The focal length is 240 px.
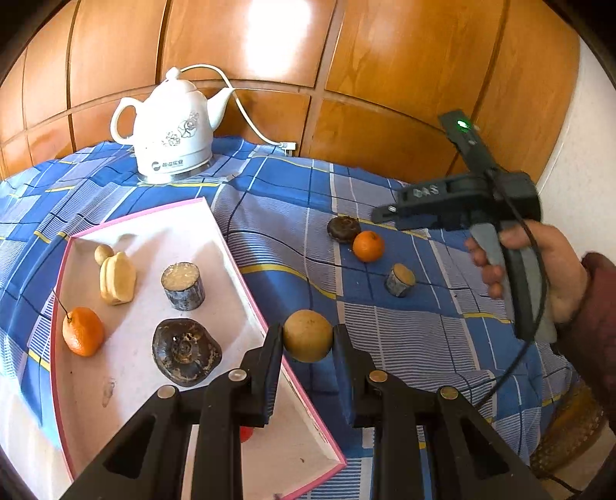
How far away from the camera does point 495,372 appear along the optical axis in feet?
0.64

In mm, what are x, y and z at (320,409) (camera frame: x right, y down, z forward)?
(10, 99, 145)

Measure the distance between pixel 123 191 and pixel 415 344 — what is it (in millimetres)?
469

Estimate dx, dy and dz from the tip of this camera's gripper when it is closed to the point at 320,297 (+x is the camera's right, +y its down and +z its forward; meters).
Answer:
(0.014, -0.007, 0.087)

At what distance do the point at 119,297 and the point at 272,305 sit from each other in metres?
0.14

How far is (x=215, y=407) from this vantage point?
2.38 inches

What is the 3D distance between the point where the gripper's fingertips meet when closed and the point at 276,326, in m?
0.02

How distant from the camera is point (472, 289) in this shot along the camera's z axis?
0.977 ft

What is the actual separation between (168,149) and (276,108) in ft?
0.85

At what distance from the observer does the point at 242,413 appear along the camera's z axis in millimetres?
65

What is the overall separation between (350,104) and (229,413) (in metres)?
0.55

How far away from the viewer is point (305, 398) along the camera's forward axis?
0.433ft

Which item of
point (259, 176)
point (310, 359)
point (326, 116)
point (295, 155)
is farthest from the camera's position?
point (295, 155)

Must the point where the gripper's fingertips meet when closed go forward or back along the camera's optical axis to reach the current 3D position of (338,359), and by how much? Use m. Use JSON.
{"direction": "back", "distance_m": 0.038}

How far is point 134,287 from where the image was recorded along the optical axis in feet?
0.61

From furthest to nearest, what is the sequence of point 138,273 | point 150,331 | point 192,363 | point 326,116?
point 326,116, point 138,273, point 150,331, point 192,363

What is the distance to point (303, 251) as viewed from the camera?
27.2 cm

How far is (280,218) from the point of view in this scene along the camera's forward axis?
0.30 m

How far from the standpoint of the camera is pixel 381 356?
0.20 metres

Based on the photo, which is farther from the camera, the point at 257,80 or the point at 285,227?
the point at 257,80

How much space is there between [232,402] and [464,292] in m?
0.34

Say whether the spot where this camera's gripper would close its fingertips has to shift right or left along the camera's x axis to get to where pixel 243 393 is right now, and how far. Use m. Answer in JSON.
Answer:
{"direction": "left", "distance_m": 0.022}

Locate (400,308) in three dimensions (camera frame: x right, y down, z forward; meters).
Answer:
(0.104, 0.045, 0.244)

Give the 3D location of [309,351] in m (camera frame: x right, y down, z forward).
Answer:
(0.002, 0.039, 0.108)

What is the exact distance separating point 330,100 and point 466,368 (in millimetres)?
531

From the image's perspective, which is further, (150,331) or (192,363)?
(150,331)
